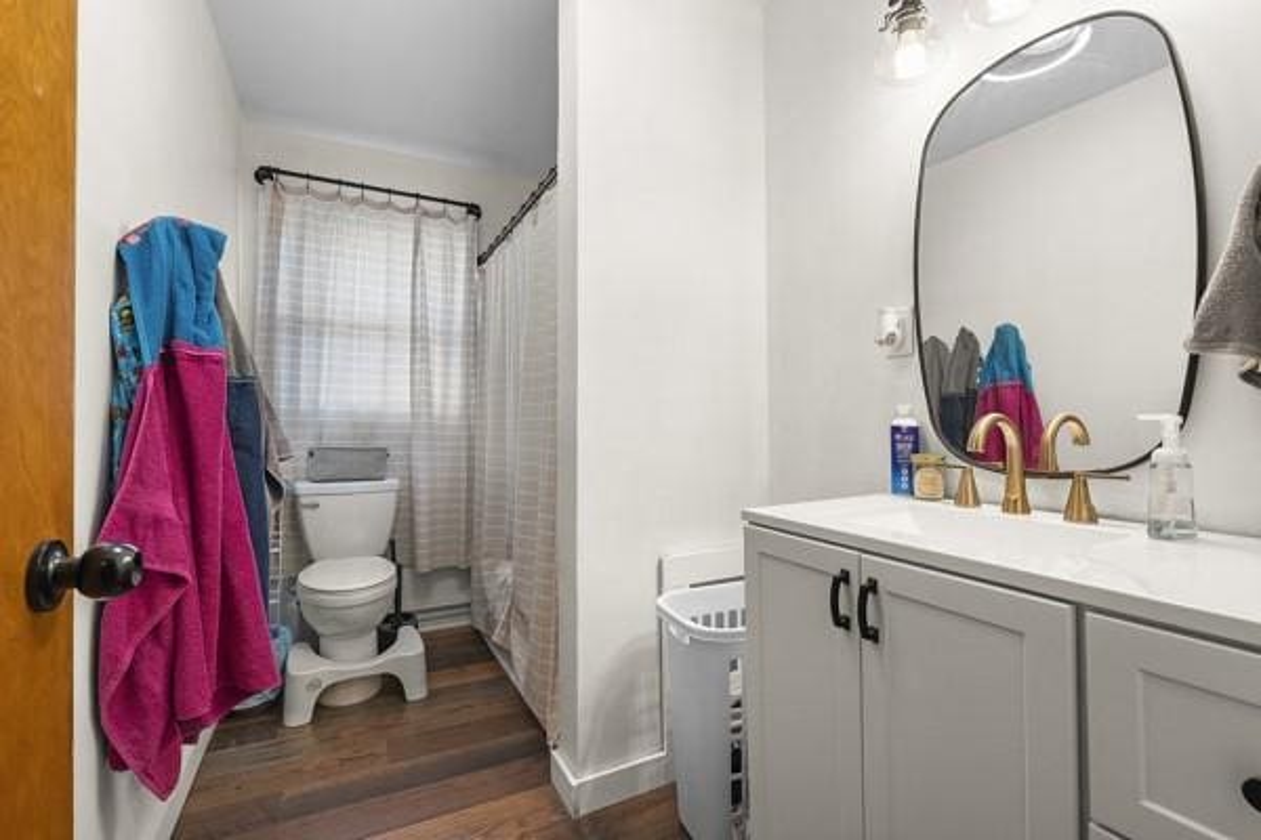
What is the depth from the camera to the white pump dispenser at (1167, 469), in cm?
81.1
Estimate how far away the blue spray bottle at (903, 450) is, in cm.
125.5
